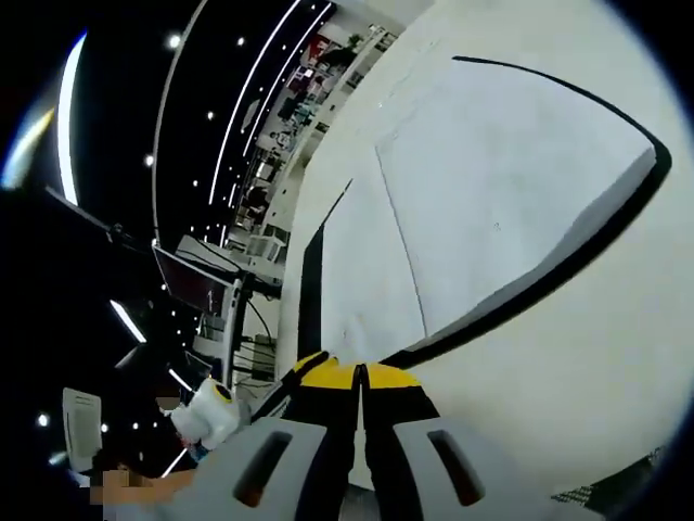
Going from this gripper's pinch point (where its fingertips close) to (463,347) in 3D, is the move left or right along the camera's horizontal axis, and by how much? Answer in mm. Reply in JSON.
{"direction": "right", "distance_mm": 61}

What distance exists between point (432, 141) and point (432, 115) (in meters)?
0.046

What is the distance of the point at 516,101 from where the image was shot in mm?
103

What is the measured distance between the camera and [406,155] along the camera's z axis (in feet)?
0.736

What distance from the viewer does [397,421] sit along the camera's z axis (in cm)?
6.3

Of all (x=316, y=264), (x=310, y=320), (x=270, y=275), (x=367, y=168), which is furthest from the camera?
(x=270, y=275)

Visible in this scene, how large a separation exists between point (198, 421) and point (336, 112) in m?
2.445

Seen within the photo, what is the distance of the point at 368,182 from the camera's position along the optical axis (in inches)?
11.75

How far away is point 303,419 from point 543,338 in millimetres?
112

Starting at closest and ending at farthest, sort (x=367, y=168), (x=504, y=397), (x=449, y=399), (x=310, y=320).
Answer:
(x=504, y=397), (x=449, y=399), (x=367, y=168), (x=310, y=320)

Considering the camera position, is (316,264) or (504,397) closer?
(504,397)

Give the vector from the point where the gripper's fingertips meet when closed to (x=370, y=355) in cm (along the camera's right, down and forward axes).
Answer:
(0.8, 1.5, 6.1)

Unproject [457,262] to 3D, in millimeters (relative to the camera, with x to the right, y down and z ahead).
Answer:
(62, -3, 132)

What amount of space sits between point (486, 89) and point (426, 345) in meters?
0.221

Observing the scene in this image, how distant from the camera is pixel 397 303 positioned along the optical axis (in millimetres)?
173

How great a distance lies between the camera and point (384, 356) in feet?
0.556

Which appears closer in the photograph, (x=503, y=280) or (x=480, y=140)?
(x=503, y=280)

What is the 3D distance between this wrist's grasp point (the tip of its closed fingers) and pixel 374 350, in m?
0.060

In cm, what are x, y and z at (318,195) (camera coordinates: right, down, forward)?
(-10.2, -18.8, 58.8)

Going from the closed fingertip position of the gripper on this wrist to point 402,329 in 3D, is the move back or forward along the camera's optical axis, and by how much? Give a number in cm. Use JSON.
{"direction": "forward", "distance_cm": 3.4}

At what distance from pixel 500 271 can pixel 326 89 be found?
14.988 feet

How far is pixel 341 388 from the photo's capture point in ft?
0.272

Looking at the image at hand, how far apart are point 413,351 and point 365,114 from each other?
0.535 metres

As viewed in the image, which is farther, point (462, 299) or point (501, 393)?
point (462, 299)

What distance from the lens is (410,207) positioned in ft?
0.633

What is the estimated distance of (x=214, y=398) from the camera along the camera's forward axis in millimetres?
169

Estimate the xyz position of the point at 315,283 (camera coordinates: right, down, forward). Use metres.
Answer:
(-0.070, 0.030, 0.385)
